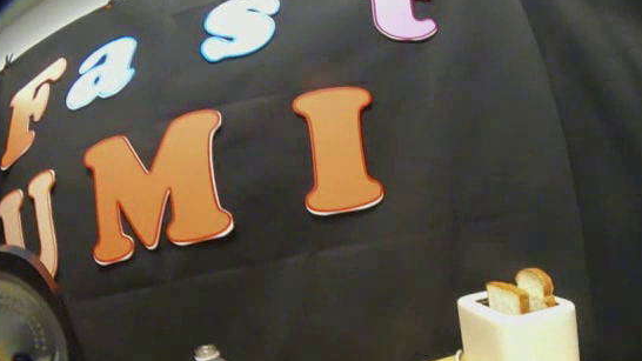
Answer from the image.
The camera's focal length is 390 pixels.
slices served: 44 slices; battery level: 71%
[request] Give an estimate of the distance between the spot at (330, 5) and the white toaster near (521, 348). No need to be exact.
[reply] 98 cm.
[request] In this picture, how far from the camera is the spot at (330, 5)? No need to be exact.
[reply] 91 cm.
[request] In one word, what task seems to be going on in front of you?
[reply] Toasting
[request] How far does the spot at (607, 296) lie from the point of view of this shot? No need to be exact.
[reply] 65 cm.
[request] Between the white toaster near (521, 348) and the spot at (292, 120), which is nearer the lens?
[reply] The white toaster near (521, 348).
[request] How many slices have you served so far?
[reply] I have served 44 slices so far.
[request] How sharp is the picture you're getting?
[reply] Slightly soft and grainy
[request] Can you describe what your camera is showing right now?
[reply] I see a dark backdrop decorated with large cutout letters in orange, pale blue and pink, including a big M and I. At the lower right is a white toaster with two slices of bread sticking out of the top. A dark round object is partly visible at the lower left edge.
